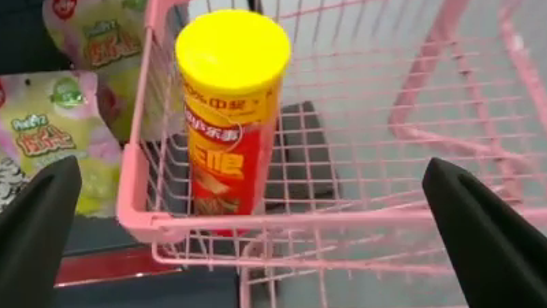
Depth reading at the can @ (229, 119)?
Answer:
0.283 metres
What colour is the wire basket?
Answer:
Pink
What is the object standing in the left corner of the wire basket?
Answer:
It is a cylindrical snack canister with a lid.
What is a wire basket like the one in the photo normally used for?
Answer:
It is used for holding and carrying or storing items.
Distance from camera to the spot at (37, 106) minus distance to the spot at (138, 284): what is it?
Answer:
-0.453 metres
